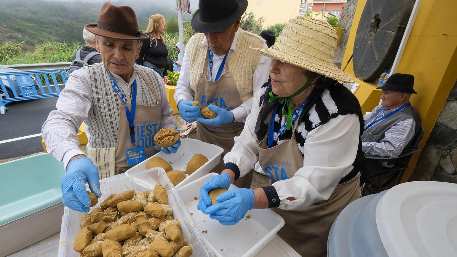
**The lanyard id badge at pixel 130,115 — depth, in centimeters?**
118 cm

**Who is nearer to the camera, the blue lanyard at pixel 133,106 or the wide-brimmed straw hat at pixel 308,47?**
the wide-brimmed straw hat

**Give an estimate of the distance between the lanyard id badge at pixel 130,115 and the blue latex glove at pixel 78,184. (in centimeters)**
43 cm

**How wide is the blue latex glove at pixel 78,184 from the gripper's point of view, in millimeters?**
128 mm

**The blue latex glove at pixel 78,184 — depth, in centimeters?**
83 cm

